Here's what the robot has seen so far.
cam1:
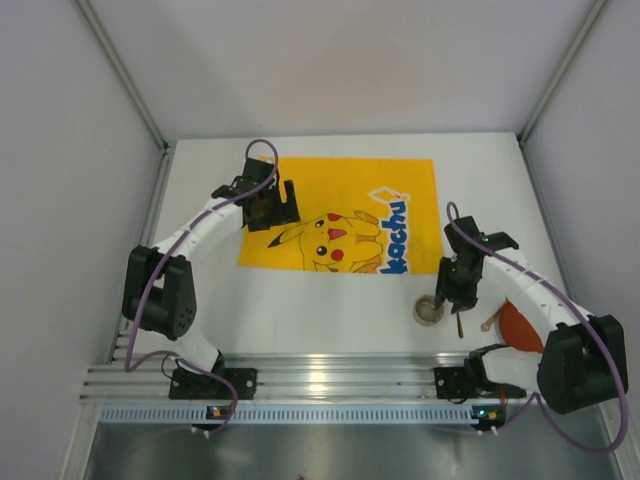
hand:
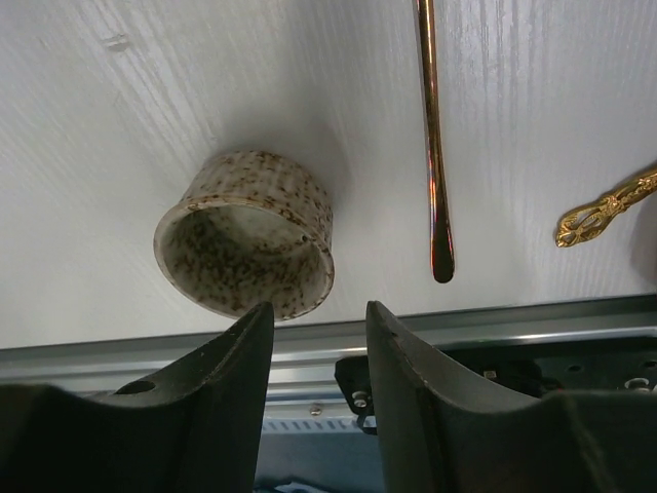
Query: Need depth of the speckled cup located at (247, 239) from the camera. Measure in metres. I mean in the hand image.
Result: 0.198
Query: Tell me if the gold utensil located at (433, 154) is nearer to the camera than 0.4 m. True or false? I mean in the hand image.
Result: True
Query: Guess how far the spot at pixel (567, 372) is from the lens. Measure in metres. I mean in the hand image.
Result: 0.254
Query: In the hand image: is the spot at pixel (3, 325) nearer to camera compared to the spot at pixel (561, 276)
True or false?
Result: False
